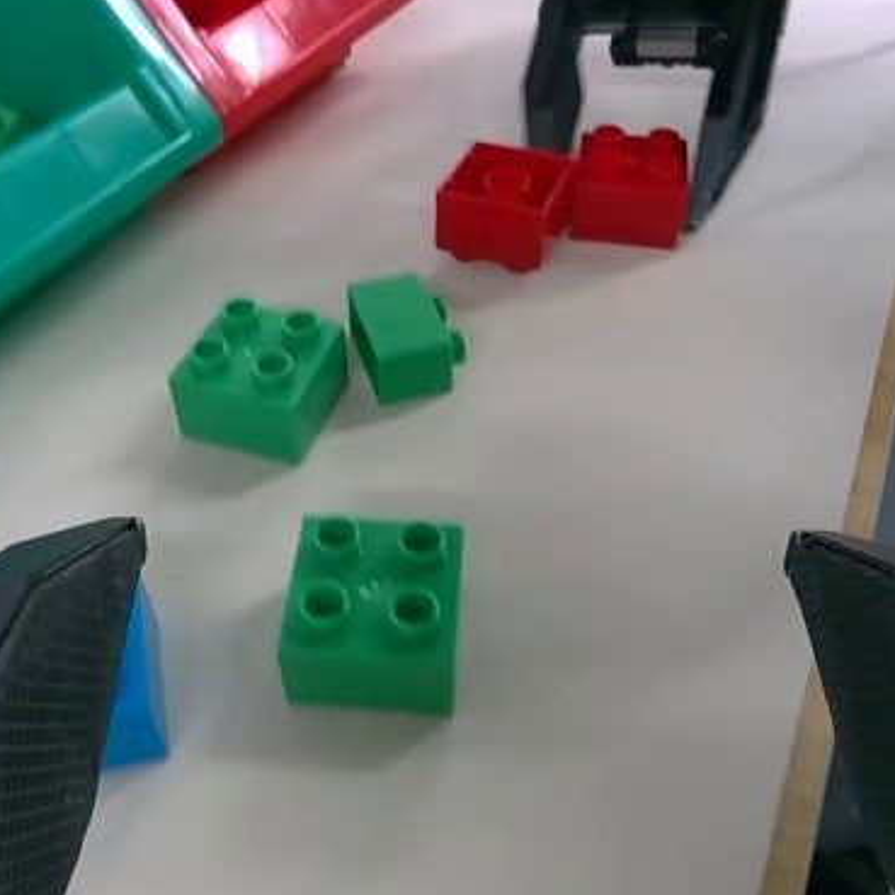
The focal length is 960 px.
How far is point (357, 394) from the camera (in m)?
0.240
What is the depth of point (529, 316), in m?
0.251
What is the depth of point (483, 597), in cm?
19.0
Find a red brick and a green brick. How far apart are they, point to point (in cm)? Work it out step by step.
Red brick: pixel (629, 183), depth ≈ 26.3 cm
Green brick: pixel (372, 612), depth ≈ 17.0 cm
Difference across the image ≈ 12.7 cm
Depth difference = 26.3 - 17.0 = 9.3 cm
Straight-line distance = sqrt(difference across the image^2 + depth difference^2) = sqrt(12.7^2 + 9.3^2) = 15.7 cm
